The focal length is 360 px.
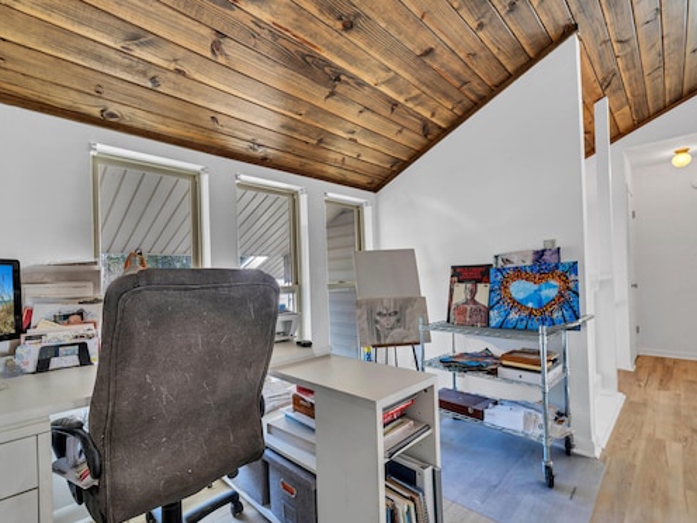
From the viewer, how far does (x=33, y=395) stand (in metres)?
1.10

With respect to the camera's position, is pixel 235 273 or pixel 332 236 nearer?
pixel 235 273

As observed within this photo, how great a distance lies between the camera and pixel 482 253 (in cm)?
271

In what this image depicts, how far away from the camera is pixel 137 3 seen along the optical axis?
4.65 feet

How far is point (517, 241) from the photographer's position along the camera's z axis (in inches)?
99.2

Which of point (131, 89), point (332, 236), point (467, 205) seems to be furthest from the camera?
point (332, 236)

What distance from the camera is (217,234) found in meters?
2.34

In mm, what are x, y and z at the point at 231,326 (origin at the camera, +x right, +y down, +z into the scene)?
(-361, 202, 1080)

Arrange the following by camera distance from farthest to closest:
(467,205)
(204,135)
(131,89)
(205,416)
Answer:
(467,205) → (204,135) → (131,89) → (205,416)

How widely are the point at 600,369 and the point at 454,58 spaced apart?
2918 millimetres

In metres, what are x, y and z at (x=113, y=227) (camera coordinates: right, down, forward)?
(-1.36, -0.19, 2.04)

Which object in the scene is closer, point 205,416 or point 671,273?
point 205,416

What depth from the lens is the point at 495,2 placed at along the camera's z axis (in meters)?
1.94

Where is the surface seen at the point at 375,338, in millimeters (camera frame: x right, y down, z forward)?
(200, 574, 2633)

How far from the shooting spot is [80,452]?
3.70 ft

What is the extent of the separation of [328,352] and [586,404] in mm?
1676

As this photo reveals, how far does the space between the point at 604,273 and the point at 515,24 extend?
2271 mm

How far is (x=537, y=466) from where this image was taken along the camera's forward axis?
2.07 metres

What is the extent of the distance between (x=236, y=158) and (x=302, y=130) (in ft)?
1.63

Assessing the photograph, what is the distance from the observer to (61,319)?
1604 mm

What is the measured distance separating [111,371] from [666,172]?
5.83 meters

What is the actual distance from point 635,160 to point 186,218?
491 centimetres

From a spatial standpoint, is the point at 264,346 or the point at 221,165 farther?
the point at 221,165
